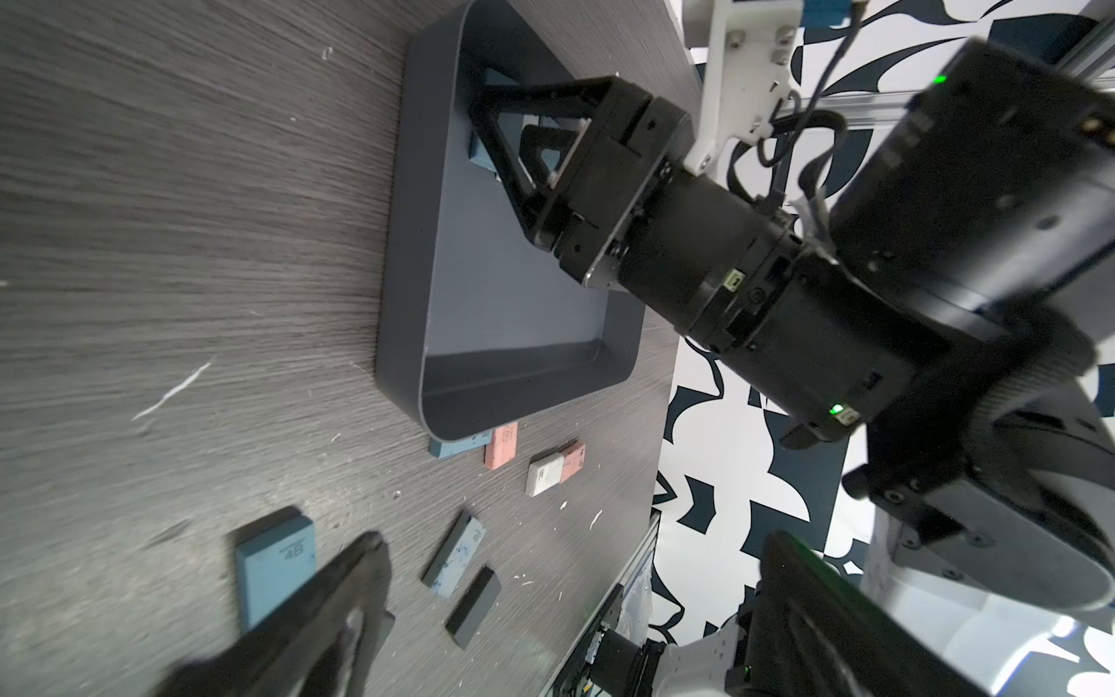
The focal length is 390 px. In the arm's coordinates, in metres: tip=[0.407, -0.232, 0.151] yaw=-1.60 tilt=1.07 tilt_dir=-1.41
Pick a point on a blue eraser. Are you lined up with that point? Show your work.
Blue eraser: at (276, 557)
Going straight down, the gripper lands at: (282, 420)
Offset right in the image ≈ -0.016 m
Offset up in the image ≈ -0.048 m
Image right, in the arm's axes = (cos(yaw), sin(yaw)) = (cos(-1.60), sin(-1.60)) = (-0.029, -1.000)
Image up, in the arm's axes = (-sin(yaw), cos(yaw)) = (1.000, -0.029)
Move = offset right * image right + offset up * image up = -0.016 * (-0.029, -1.000) + (-0.048) * (1.000, -0.029) = (-0.048, 0.017) m
New position = tip + move = (0.407, -0.232) + (-0.048, 0.017) = (0.359, -0.215) m
Length of the move = sqrt((-0.048)^2 + 0.017^2) = 0.051 m
Lined up (within 0.02 m)? 0.051 >= 0.02, so no
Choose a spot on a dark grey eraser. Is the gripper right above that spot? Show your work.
Dark grey eraser: at (478, 601)
Going straight down, the gripper lands at: (282, 420)
Offset right in the image ≈ 0.091 m
Offset up in the image ≈ -0.183 m
Image right, in the arm's axes = (cos(yaw), sin(yaw)) = (cos(-1.60), sin(-1.60)) = (-0.029, -1.000)
Image up, in the arm's axes = (-sin(yaw), cos(yaw)) = (1.000, -0.029)
Move = offset right * image right + offset up * image up = 0.091 * (-0.029, -1.000) + (-0.183) * (1.000, -0.029) = (-0.186, -0.086) m
New position = tip + move = (0.407, -0.232) + (-0.186, -0.086) = (0.221, -0.318) m
Length of the move = sqrt((-0.186)^2 + (-0.086)^2) = 0.205 m
Lined up (within 0.02 m)? 0.205 >= 0.02, so no
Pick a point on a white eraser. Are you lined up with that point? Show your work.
White eraser: at (543, 475)
Going straight down, the gripper lands at: (282, 420)
Offset right in the image ≈ 0.175 m
Offset up in the image ≈ -0.133 m
Image right, in the arm's axes = (cos(yaw), sin(yaw)) = (cos(-1.60), sin(-1.60)) = (-0.029, -1.000)
Image up, in the arm's axes = (-sin(yaw), cos(yaw)) = (1.000, -0.029)
Move = offset right * image right + offset up * image up = 0.175 * (-0.029, -1.000) + (-0.133) * (1.000, -0.029) = (-0.138, -0.171) m
New position = tip + move = (0.407, -0.232) + (-0.138, -0.171) = (0.269, -0.403) m
Length of the move = sqrt((-0.138)^2 + (-0.171)^2) = 0.220 m
Lined up (within 0.02 m)? 0.220 >= 0.02, so no
